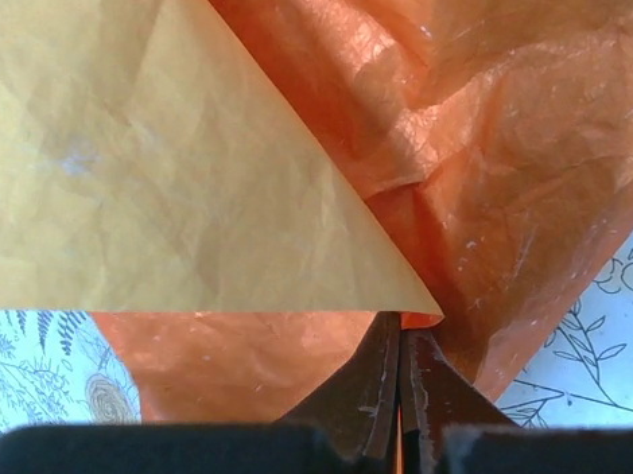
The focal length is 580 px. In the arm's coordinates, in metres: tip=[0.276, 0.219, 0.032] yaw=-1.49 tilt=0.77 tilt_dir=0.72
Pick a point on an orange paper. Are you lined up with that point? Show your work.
Orange paper: at (511, 65)
Going straight down, the gripper lands at: (450, 292)
Gap right in the image ≈ 0.023 m
Gap up in the image ≈ 0.063 m
Image right, in the arm's axes = (cos(yaw), sin(yaw)) = (cos(-1.49), sin(-1.49)) = (0.081, -0.997)
Image up, in the arm's axes = (-sin(yaw), cos(yaw)) = (0.997, 0.081)
Move = gap right * image right + gap up * image up = 0.023 * (0.081, -0.997) + 0.063 * (0.997, 0.081) = (0.065, -0.018) m
Target = tip + move = (0.276, 0.219) + (0.065, -0.018) = (0.341, 0.201) m
Distance to move = sqrt(0.065^2 + (-0.018)^2) = 0.067 m
Lined up (within 0.02 m)? 0.067 >= 0.02, so no
